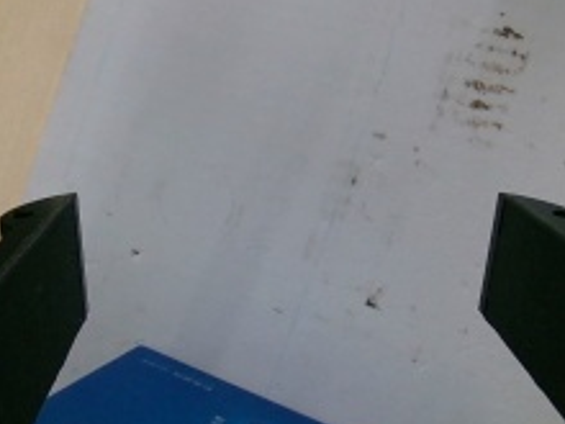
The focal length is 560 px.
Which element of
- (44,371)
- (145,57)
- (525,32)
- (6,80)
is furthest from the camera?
(6,80)

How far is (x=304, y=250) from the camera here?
1.160 feet

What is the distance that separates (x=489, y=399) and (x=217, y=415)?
0.536 ft

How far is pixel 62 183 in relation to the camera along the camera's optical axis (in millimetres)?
371

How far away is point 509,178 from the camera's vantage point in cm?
34.2

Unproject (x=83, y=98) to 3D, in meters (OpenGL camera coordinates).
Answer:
(-0.136, 0.077, -0.370)

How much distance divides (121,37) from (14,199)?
0.142m

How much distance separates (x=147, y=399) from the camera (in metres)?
0.286

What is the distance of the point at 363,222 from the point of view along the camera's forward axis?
1.148 feet

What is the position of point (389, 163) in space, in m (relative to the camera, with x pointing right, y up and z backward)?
(0.064, 0.030, -0.349)

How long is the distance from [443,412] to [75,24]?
358mm

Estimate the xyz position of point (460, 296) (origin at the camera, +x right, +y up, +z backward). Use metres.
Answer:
(0.106, -0.051, -0.344)

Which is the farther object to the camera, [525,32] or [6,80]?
[6,80]

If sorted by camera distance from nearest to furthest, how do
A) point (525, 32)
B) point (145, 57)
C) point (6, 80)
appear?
point (525, 32) → point (145, 57) → point (6, 80)

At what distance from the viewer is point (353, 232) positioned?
350mm

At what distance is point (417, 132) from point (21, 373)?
30.2 cm

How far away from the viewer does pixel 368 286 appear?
1.146ft

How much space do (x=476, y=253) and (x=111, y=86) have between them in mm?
256

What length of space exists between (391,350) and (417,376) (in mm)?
21

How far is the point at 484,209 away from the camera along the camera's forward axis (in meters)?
0.343

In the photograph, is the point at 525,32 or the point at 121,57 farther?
the point at 121,57

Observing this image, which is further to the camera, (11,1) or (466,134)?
(11,1)

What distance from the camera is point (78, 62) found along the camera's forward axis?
14.57 inches
